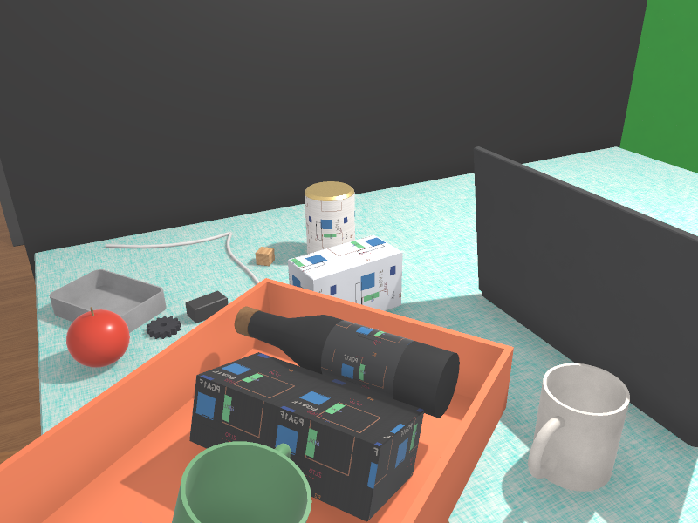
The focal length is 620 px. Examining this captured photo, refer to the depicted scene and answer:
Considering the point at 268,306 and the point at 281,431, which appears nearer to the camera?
the point at 281,431

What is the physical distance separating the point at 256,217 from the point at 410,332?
52.8 cm

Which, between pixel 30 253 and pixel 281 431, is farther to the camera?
pixel 30 253

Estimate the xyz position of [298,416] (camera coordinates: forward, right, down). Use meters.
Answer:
(0.495, -0.040, 0.124)

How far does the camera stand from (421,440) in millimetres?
592

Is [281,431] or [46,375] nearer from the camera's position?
[281,431]

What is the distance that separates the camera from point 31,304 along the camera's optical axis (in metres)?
2.114

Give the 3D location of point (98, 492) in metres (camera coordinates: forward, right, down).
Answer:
(0.540, -0.220, 0.203)

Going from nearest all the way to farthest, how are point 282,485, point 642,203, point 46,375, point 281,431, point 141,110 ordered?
point 282,485, point 281,431, point 46,375, point 141,110, point 642,203

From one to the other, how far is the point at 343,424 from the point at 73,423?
0.754ft

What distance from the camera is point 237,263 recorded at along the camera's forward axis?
935 millimetres

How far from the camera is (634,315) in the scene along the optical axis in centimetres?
59.1

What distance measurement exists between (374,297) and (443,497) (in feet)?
1.115

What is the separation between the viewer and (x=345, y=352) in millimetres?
568

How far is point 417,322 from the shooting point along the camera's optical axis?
0.645 meters

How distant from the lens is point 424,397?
0.533 meters

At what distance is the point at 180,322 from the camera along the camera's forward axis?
781 millimetres

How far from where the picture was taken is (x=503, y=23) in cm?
118.3

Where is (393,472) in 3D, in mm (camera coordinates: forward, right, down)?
(503, 37, 172)

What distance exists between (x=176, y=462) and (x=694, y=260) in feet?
1.595

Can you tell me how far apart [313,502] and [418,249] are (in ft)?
1.703

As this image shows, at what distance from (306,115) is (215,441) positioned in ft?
2.255

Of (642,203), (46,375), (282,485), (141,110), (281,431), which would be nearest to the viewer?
(282,485)
